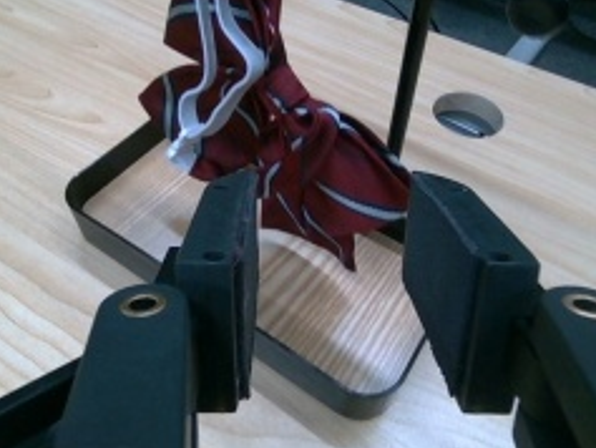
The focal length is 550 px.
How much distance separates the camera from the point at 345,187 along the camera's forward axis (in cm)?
21.3

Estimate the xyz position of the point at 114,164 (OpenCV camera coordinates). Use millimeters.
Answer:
(-107, -34, 314)

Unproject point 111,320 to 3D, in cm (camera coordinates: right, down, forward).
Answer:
(-2.3, 1.2, 6.7)

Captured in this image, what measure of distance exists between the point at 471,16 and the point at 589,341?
181.2 centimetres

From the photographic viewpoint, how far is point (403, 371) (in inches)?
9.25

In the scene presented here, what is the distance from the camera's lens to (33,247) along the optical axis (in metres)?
0.30

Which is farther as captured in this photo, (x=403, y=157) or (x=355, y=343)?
(x=403, y=157)

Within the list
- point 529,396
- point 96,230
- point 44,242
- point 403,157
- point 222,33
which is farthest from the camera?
point 403,157

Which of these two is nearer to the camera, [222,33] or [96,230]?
[222,33]

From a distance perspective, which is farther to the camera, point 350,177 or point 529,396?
point 350,177

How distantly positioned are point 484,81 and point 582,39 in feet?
4.82

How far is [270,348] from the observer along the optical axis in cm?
24.7

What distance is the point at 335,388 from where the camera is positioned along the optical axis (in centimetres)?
23.2

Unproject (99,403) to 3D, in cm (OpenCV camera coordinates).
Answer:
(-2.0, 1.8, 5.6)

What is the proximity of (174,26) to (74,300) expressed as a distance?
0.498ft

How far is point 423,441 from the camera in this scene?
9.67 inches

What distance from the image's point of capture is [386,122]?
378 mm

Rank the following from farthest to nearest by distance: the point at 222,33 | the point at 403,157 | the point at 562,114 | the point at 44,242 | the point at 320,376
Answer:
the point at 562,114, the point at 403,157, the point at 44,242, the point at 320,376, the point at 222,33

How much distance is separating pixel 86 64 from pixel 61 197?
135 mm

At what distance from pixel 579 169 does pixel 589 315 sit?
325 millimetres

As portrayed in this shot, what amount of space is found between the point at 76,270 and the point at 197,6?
164 millimetres

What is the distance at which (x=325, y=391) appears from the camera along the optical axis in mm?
240

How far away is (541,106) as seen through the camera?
39.3 centimetres
